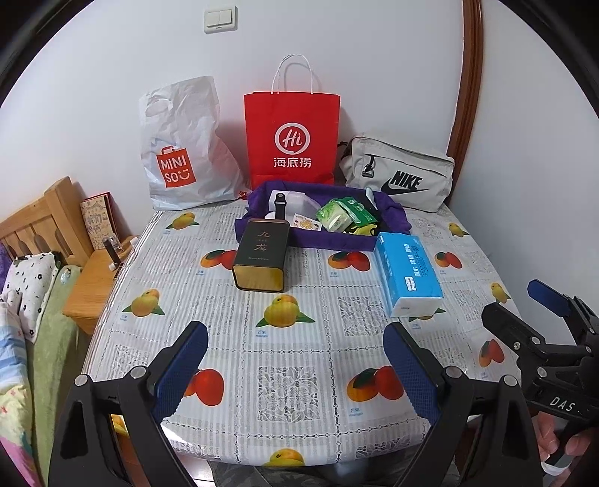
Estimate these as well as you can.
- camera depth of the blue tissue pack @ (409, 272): 34.2 cm
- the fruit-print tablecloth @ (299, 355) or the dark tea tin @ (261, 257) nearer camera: the fruit-print tablecloth
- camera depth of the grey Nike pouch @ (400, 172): 54.8 cm
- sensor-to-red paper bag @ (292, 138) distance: 50.6 cm
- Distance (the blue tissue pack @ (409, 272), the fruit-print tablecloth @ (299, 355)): 21.5 cm
